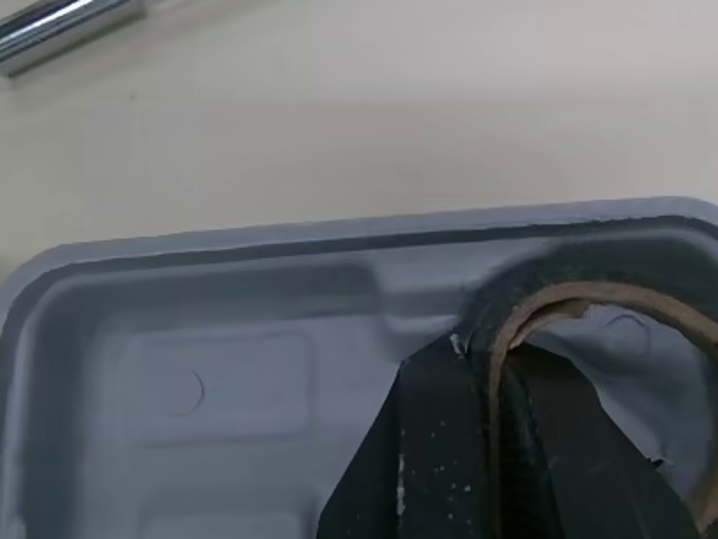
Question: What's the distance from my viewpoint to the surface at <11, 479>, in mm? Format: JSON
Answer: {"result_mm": 105}

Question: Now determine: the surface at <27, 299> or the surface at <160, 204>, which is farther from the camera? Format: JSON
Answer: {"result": "surface at <160, 204>"}

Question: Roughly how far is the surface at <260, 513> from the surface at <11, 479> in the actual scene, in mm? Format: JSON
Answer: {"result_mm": 37}

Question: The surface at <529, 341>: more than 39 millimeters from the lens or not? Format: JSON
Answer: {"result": true}

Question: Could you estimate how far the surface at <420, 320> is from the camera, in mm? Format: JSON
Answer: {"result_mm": 107}

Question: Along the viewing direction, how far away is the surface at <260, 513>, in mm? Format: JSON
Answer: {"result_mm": 107}

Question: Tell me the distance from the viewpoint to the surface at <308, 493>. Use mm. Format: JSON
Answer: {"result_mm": 107}

